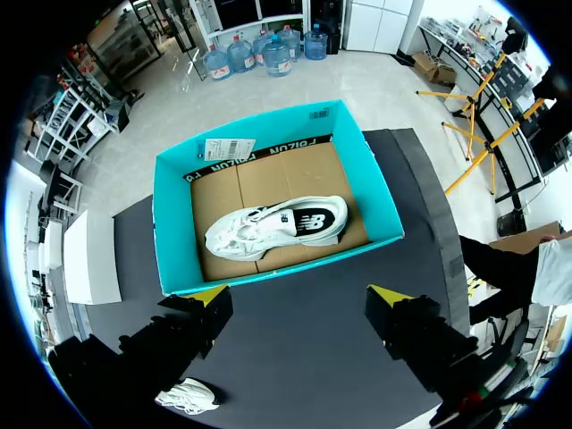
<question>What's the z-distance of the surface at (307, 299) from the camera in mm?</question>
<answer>about 379 mm</answer>
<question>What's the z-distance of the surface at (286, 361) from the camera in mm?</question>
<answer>about 346 mm</answer>
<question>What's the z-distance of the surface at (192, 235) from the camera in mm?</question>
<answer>about 394 mm</answer>
